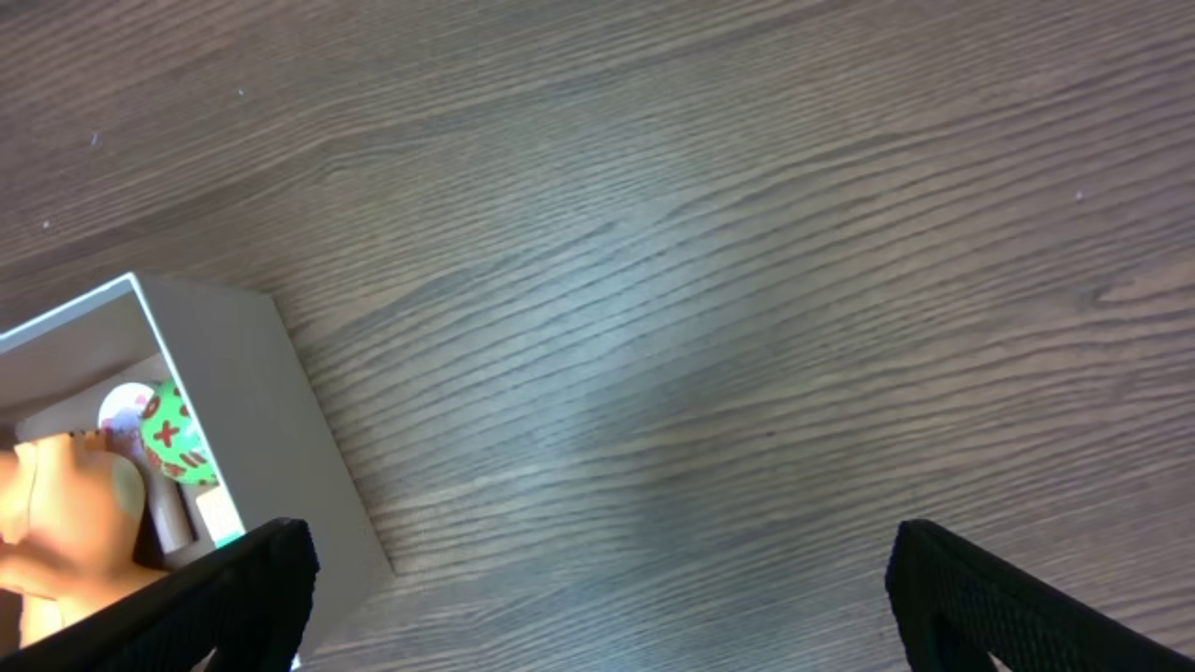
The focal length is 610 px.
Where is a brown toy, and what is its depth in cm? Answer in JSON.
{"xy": [71, 491], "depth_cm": 30.3}
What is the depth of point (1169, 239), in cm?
33.0
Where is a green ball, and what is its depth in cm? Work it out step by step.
Location: (176, 448)
Edges: (151, 398), (192, 484)
Size in the image = sqrt((192 - 151)^2 + (484 - 398)^2) = 95 px
True size ≈ 4.8 cm
Depth = focal length * true size / size in the image = 610 * 4.8 / 95 = 30.8 cm
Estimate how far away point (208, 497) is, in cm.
36.3
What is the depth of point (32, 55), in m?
0.383
